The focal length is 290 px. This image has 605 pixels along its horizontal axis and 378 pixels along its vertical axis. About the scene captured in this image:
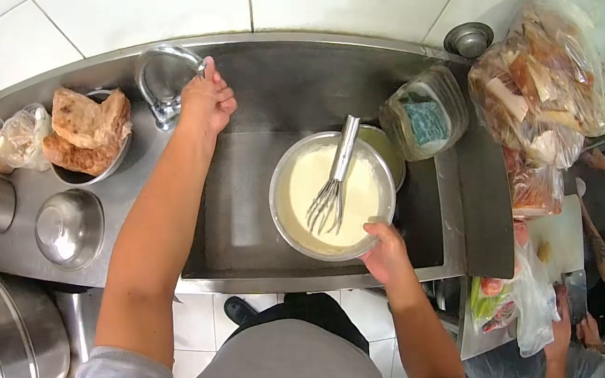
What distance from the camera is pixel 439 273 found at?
20.10 inches

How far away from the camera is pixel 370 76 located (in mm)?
532

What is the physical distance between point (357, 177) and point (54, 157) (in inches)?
20.91

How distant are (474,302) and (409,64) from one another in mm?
472

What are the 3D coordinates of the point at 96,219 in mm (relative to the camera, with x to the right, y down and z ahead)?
(-376, 52, 430)

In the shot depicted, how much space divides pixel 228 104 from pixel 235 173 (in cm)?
34.9

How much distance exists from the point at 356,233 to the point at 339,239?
2.9cm

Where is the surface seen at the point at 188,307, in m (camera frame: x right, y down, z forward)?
(-0.505, 0.541, 1.152)

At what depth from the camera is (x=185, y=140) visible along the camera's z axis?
1.019ft

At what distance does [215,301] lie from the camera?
123.2 centimetres

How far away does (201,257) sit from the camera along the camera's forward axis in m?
0.658

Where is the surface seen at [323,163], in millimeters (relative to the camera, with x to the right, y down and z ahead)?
(34, -42, 469)

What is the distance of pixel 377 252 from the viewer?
0.424 metres

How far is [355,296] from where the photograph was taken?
1.229m

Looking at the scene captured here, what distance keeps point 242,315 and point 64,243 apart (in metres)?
0.940

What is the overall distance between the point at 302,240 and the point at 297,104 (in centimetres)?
33.2

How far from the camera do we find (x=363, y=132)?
68.6 cm

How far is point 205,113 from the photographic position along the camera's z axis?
0.335 m
